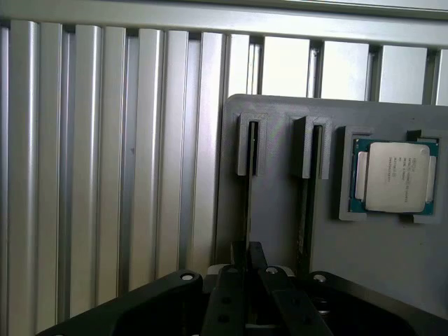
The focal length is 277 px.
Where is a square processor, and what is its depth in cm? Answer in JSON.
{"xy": [390, 175], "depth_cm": 16.4}
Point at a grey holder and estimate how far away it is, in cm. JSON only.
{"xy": [281, 209], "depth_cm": 17.7}
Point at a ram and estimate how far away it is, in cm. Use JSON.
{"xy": [250, 183], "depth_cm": 15.5}
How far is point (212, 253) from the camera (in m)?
0.184
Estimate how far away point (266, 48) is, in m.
0.179
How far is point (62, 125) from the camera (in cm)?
17.9
